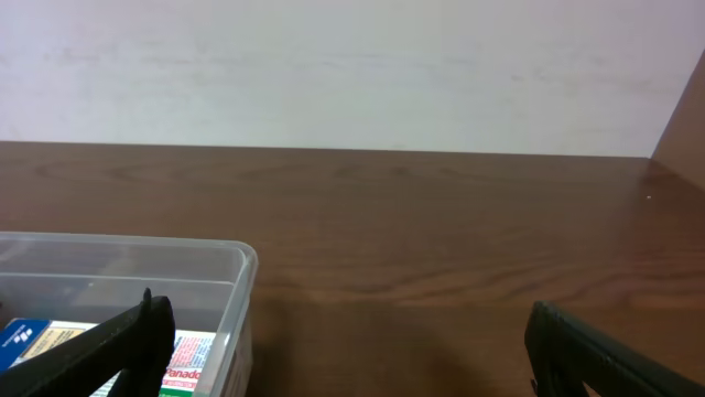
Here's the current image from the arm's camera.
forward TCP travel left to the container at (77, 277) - 0.133m
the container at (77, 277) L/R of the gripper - left
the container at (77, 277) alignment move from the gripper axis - left: 0.195m, down: 0.086m
